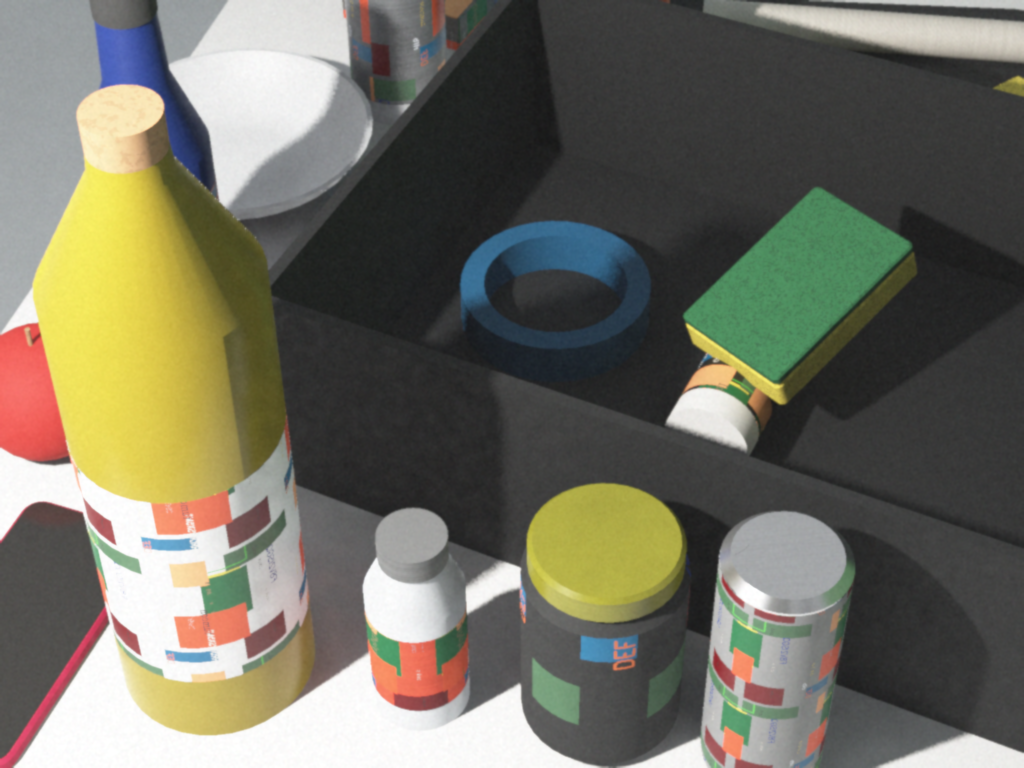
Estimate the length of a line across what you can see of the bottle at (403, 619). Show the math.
Real size ≈ 4.2 cm
Edges: (366, 621), (466, 617)
Size in the image = √((466 - 366)² + (621 - 617)²) = 100 px
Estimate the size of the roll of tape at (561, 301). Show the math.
Real size ≈ 9.8 cm
Edges: (461, 301), (649, 301)
Size in the image = 649 - 461 = 188 px
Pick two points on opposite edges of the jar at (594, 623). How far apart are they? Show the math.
Real size ≈ 6.9 cm
Edges: (520, 623), (686, 623)
Size in the image = 686 - 520 = 166 px
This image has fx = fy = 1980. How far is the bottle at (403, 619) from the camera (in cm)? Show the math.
Depth = focal length × real size / size in the image = 1980 × 4.2 / 100 = 83.2 cm
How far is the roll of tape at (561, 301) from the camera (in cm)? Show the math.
Depth = focal length × real size / size in the image = 1980 × 9.8 / 188 = 103.2 cm
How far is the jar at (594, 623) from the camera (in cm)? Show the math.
Depth = focal length × real size / size in the image = 1980 × 6.9 / 166 = 82.3 cm
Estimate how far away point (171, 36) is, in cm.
239.1
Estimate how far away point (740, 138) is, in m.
1.099
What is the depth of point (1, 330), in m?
2.028
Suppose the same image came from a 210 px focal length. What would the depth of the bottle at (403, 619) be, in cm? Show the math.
Depth = focal length × real size / size in the image = 210 × 4.2 / 100 = 8.8 cm
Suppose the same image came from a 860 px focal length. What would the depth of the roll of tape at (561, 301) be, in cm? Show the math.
Depth = focal length × real size / size in the image = 860 × 9.8 / 188 = 44.8 cm
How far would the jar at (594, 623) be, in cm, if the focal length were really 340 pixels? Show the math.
Depth = focal length × real size / size in the image = 340 × 6.9 / 166 = 14.1 cm
